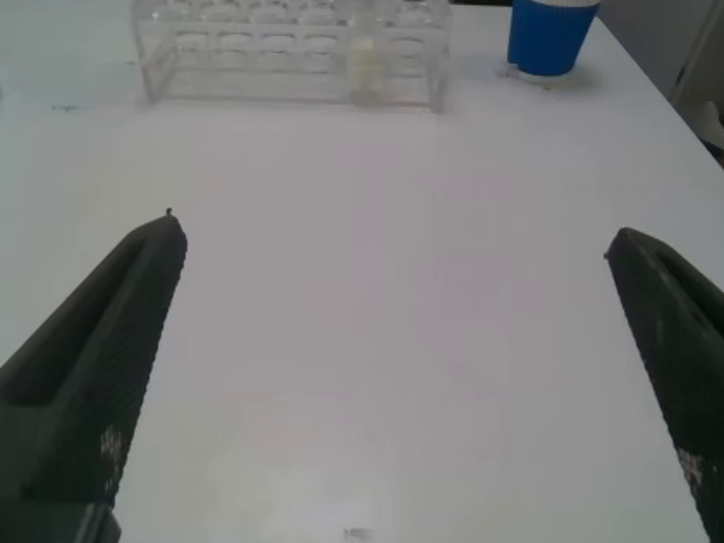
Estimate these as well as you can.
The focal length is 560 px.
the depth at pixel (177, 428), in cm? about 24.5 centimetres
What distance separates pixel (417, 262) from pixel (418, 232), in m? about 0.026 metres
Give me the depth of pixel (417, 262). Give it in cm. about 32.3 centimetres
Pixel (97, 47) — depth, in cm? about 51.2 centimetres
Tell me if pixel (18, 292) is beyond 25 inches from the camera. no
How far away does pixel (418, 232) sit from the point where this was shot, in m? about 0.341 metres
